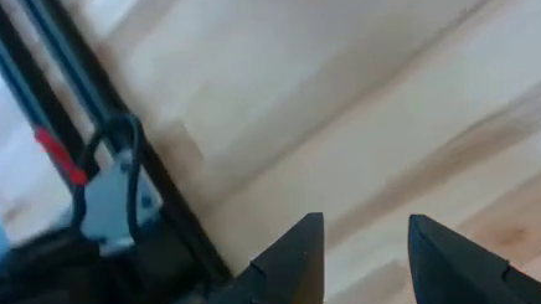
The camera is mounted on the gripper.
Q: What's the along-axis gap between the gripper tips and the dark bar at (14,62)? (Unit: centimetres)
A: 23.7 cm
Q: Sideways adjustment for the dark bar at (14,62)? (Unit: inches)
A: left: 10.7 in
